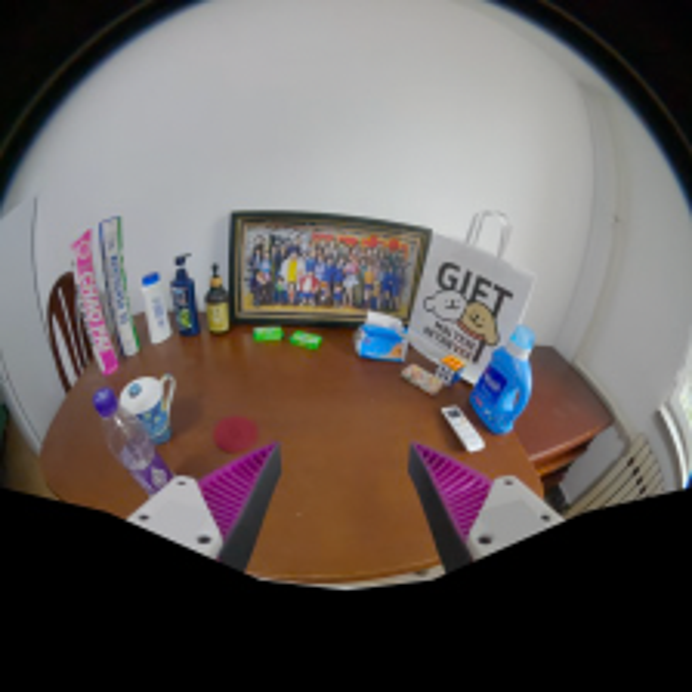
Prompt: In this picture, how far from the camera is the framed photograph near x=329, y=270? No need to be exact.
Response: Around 0.78 metres

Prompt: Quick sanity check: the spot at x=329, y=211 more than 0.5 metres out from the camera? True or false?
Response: True

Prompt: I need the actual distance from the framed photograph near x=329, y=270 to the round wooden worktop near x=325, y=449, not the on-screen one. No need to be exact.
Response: Around 0.52 metres

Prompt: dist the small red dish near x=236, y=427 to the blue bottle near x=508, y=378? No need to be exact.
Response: Around 0.57 metres

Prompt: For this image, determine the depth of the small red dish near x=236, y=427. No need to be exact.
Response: Around 0.48 metres

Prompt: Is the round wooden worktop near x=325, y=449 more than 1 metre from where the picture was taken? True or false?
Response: False

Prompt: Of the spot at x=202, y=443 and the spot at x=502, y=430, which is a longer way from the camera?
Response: The spot at x=502, y=430

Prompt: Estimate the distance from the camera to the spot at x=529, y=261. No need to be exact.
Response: Around 0.92 metres

